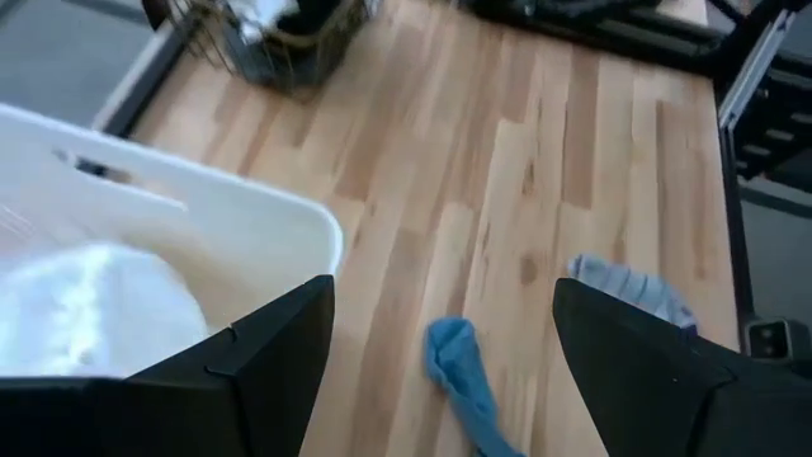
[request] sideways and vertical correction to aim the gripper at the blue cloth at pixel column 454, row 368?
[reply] Right by 0.033 m and down by 0.204 m.
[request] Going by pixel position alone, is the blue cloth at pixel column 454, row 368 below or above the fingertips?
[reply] Below.
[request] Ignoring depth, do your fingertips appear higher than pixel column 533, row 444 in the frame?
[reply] Yes.
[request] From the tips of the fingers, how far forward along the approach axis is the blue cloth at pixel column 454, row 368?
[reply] 0.231 m.
